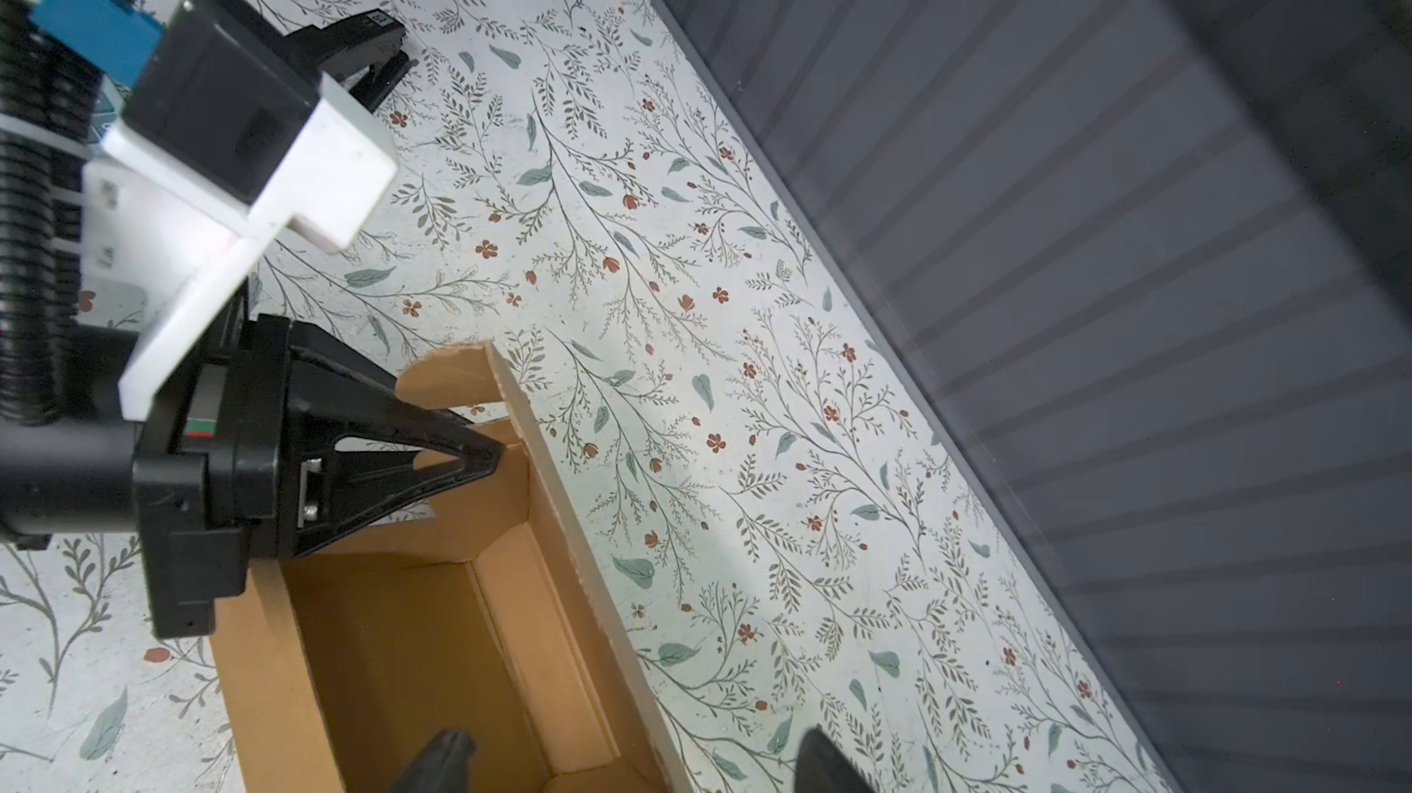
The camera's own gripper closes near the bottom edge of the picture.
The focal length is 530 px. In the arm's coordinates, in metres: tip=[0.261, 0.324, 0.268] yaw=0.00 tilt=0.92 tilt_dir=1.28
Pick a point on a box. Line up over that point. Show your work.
Box: at (449, 620)
Going straight down, the gripper lands at: (474, 716)
Error right in the picture ~ -0.022 m
Error up in the picture ~ 0.047 m
Picture right, in the arm's axes = (cos(yaw), sin(yaw)) = (cos(0.00), sin(0.00)) = (1.000, 0.000)
Picture up, in the arm's axes = (-sin(yaw), cos(yaw)) = (0.000, 1.000)
Move = error right * picture right + error up * picture up = -0.022 * (1.000, 0.000) + 0.047 * (0.000, 1.000) = (-0.022, 0.047) m
New position = tip + move = (0.261, 0.324) + (-0.022, 0.047) = (0.239, 0.371) m
Distance to move = sqrt((-0.022)**2 + 0.047**2) = 0.052 m
Already lined up (within 0.02 m)? 0.052 >= 0.02, so no
